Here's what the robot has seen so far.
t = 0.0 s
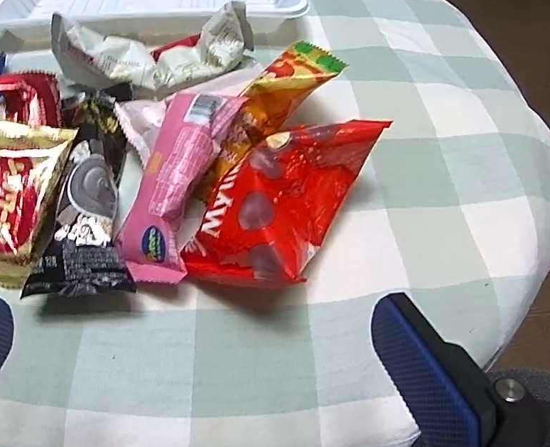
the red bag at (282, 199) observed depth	20.0 cm.
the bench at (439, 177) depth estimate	26.8 cm.
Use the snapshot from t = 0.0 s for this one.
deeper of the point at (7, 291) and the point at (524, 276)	The point at (524, 276).
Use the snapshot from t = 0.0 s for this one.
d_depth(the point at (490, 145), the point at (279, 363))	10.0 cm.
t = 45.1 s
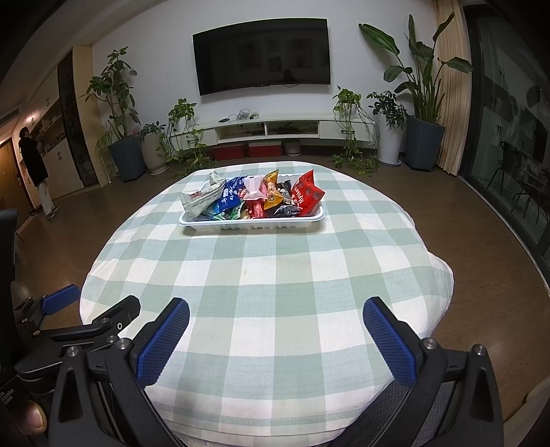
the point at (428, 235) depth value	111.0 cm.
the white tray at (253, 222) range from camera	37.3 cm.
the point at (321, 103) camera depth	187.1 cm.
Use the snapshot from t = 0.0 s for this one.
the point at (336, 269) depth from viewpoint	22.4 cm.
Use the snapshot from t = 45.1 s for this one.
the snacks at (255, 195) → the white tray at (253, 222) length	7.1 cm.
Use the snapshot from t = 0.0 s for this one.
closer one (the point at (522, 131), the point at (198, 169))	The point at (198, 169).
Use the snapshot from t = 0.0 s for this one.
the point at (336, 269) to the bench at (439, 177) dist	10.1 cm.
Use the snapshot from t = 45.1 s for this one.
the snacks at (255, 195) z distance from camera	41.6 cm.
